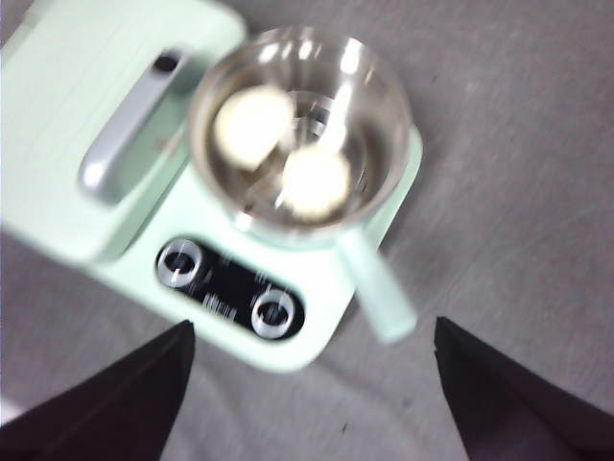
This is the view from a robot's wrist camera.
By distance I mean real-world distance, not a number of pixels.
**Measure the spot at (360, 176) to the spot at (28, 330), straight line.**
around 13.2 inches

**Depth reading at the spot at (366, 428)?**
around 15.5 inches

**How far is the spot at (123, 429) to the spot at (63, 64)?**
around 14.3 inches

**What's the extra depth of the spot at (554, 218) beyond the spot at (360, 176)?**
around 4.4 inches

**Quick one: depth of the spot at (63, 64)?**
around 14.1 inches

**Out of the spot at (130, 54) and the spot at (123, 429), which is closer in?**
the spot at (123, 429)

**If you measured straight from the spot at (130, 54) to the spot at (366, 428) with a ruler, what would you get?**
around 15.0 inches

